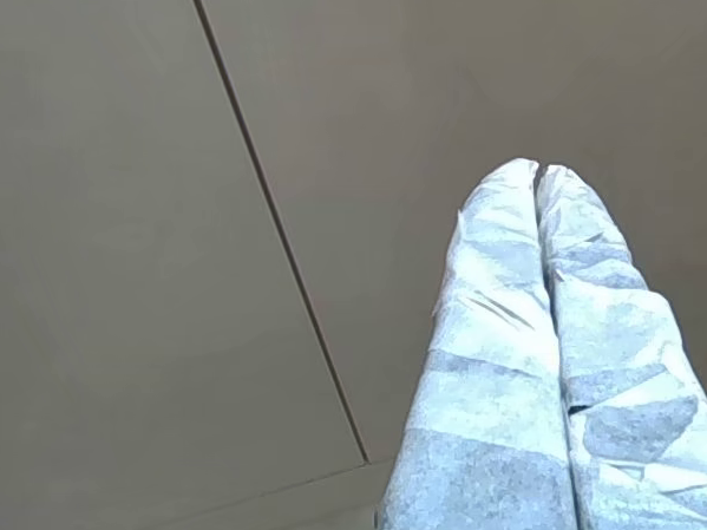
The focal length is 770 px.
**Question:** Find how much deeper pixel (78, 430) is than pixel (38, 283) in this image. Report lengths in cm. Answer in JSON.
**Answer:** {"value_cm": 16.8}

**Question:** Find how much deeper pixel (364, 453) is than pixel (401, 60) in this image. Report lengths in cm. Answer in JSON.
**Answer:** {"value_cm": 45.9}

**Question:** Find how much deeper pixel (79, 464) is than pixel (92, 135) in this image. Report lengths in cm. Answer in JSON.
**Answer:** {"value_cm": 31.8}

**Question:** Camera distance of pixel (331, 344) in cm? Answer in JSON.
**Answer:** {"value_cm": 84.1}

